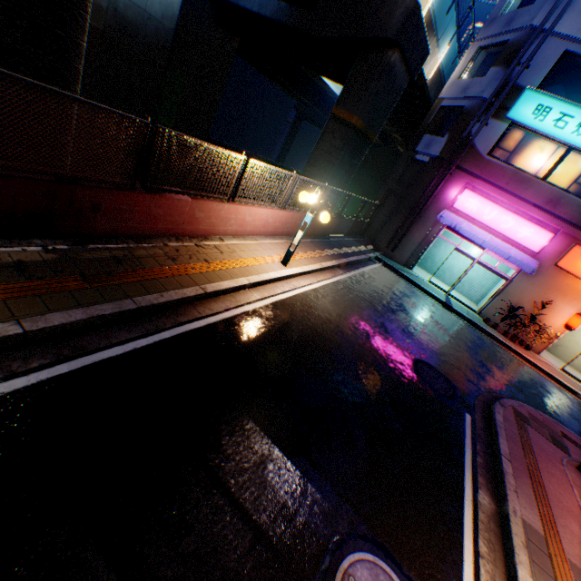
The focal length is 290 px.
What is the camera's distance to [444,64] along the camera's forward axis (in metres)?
17.8

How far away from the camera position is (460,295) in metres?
18.6

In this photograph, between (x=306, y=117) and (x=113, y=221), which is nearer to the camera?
(x=113, y=221)

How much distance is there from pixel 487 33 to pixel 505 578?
21998 millimetres

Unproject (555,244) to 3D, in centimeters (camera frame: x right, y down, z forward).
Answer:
(1264, -219, 1388)

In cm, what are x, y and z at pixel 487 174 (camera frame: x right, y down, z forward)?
(985, -580, 1456)

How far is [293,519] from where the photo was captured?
10.8 feet

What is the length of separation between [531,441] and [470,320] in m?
8.36

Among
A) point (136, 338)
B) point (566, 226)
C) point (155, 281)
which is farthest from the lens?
point (566, 226)

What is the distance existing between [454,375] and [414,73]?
14.1 meters

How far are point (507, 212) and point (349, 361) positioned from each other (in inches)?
533

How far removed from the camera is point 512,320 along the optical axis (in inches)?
599

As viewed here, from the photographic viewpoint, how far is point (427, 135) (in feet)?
55.9

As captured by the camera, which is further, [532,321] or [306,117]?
[306,117]

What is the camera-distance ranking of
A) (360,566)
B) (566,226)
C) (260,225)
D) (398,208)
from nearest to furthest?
(360,566) < (260,225) < (566,226) < (398,208)

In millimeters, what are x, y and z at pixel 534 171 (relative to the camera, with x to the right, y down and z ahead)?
(11832, -5795, 14102)

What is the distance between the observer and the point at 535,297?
14578 mm

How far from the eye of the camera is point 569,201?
13188 mm

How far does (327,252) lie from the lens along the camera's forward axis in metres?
12.0

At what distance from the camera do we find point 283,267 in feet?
28.2

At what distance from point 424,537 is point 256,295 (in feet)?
16.8

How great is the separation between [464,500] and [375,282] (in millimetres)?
8746

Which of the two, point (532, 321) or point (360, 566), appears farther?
point (532, 321)
